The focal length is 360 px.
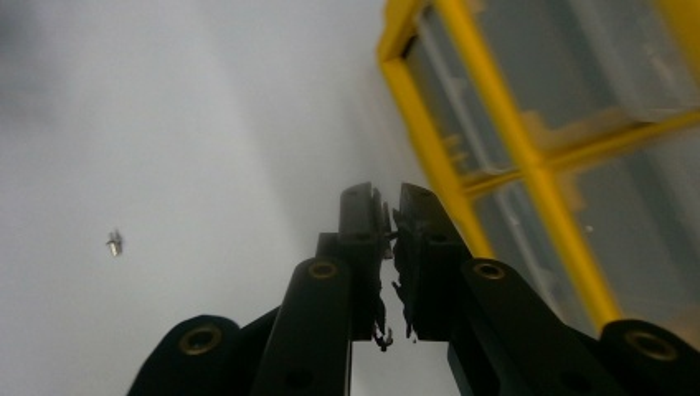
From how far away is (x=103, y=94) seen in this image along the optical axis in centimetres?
28.1

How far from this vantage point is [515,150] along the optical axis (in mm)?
196

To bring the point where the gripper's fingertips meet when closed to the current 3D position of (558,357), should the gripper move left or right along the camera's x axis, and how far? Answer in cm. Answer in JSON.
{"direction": "right", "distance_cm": 2.1}

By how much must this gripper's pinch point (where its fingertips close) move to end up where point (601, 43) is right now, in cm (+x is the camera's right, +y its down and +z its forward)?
(8.4, -6.3, 1.8)

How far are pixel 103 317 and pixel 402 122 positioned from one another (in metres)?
0.28

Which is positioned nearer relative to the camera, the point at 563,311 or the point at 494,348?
the point at 494,348

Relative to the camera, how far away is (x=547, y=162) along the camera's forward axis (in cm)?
18.2

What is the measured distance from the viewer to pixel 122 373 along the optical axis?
0.849ft

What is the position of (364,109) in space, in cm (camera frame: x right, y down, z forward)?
(1.3, -7.5, 30.8)

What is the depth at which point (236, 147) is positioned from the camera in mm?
290

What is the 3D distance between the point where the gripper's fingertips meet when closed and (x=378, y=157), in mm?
198

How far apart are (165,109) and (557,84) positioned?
0.27 m

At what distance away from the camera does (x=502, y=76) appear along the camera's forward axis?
0.623 ft

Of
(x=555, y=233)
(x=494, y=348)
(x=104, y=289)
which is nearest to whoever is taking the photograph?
(x=494, y=348)

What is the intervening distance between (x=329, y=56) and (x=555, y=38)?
19.8 cm

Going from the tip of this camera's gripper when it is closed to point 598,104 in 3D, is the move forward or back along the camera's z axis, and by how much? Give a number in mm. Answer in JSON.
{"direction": "forward", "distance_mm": 31}

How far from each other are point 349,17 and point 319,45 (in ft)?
0.13

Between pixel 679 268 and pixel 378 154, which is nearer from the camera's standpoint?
pixel 679 268

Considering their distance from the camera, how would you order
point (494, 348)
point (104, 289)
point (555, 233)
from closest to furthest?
point (494, 348)
point (555, 233)
point (104, 289)

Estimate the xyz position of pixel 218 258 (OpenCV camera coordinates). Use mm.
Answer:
(-101, 47, 278)

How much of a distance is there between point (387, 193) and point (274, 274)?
0.11 metres

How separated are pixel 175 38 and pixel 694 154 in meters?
0.33

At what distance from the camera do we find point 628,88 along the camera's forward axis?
0.12m

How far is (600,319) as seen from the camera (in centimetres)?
18.7

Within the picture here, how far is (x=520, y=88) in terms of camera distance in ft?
0.59

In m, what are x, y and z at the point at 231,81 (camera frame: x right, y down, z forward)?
(-0.097, -0.096, 0.296)

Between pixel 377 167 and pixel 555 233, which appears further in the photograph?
pixel 377 167
